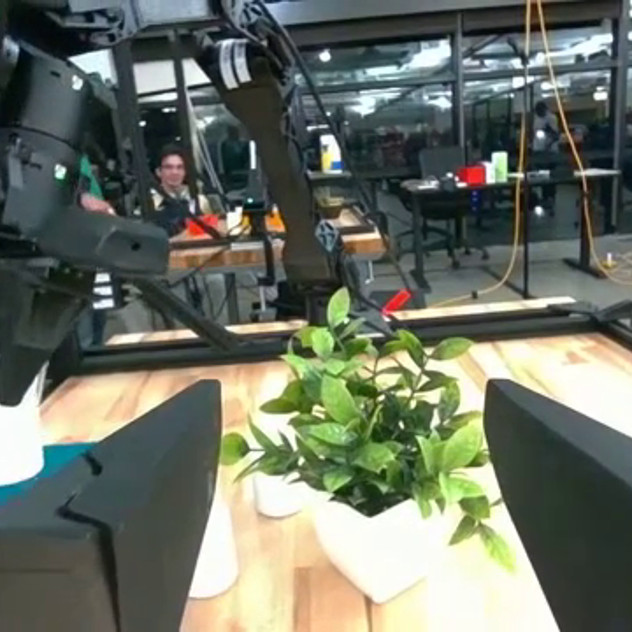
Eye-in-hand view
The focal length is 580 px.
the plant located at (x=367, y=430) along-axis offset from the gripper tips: 16.8 cm.
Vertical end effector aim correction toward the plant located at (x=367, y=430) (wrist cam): Down.
